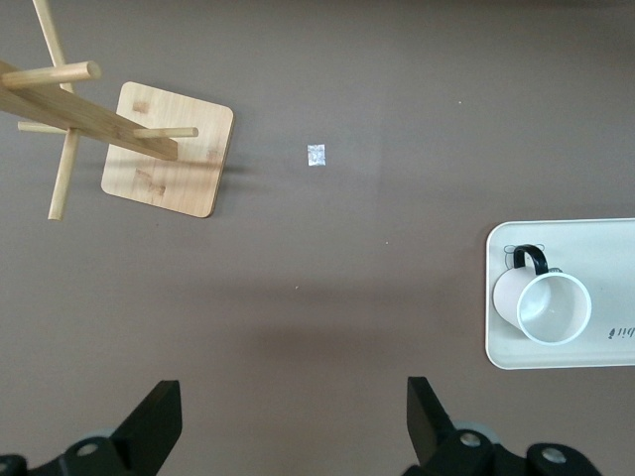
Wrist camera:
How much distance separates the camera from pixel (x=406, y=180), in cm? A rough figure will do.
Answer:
55 cm
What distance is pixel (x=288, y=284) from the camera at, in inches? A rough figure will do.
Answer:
22 in
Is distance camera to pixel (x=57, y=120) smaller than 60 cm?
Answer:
yes
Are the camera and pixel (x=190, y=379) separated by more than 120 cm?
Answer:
no
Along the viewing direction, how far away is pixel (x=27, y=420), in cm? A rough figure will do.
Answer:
58 cm
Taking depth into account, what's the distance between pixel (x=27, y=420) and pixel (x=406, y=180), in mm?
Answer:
671 mm
